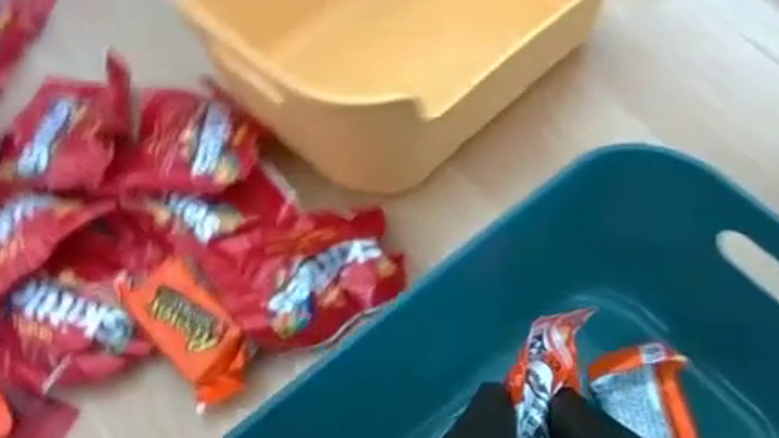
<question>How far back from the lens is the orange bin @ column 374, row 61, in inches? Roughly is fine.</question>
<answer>approximately 13 in</answer>
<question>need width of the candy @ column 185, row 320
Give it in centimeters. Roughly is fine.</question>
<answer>approximately 3 cm</answer>
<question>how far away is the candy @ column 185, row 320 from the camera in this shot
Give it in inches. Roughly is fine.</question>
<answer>approximately 9 in</answer>
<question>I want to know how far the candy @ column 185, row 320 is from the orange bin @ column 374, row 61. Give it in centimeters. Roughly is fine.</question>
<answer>approximately 17 cm</answer>
